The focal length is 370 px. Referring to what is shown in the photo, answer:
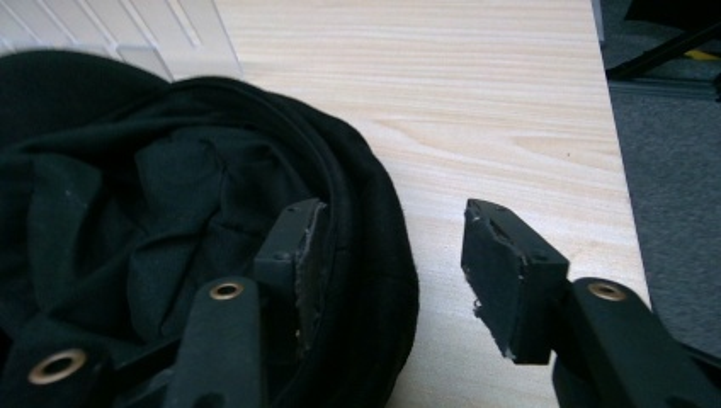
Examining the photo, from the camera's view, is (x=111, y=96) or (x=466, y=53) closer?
(x=111, y=96)

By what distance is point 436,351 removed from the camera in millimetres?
157

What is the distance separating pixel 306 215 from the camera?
9.1 centimetres

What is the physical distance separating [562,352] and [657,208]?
107.1 cm

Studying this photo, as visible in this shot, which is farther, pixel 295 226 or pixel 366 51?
pixel 366 51

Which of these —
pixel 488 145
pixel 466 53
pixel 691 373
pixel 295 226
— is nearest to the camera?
pixel 691 373

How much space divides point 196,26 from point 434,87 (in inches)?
6.80

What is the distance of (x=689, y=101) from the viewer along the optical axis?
107.4 cm

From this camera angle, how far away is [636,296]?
0.065 m

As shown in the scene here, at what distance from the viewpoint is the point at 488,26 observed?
0.300 meters

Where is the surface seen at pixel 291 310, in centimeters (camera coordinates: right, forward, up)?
(-1.4, 7.3, -2.1)

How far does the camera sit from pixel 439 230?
192 millimetres

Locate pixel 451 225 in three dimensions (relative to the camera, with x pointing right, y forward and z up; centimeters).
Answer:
(4.8, 19.3, -1.1)

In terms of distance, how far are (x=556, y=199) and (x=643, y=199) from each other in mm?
931

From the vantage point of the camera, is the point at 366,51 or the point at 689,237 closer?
the point at 366,51

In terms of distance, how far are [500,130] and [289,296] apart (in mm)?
197

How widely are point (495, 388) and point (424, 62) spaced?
0.738ft

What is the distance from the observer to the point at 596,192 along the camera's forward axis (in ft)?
0.641

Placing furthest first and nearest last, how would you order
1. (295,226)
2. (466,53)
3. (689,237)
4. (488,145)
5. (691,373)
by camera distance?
(689,237), (466,53), (488,145), (295,226), (691,373)

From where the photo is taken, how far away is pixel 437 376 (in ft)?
0.495

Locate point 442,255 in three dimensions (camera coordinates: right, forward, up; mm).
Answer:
(41, 183, -26)

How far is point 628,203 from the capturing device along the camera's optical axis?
189mm

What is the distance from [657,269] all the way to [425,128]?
0.859 meters
